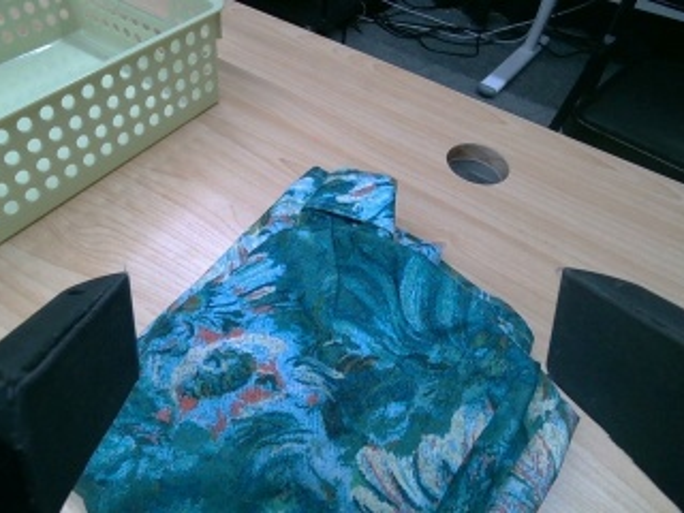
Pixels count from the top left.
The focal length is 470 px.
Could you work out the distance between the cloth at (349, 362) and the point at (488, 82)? That's roughly 64.5 inches.
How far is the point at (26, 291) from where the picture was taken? The camera is 10.4 inches from the point at (26, 291).
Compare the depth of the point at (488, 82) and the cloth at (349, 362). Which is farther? The point at (488, 82) is further away.
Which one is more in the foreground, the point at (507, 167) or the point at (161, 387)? Should be the point at (161, 387).
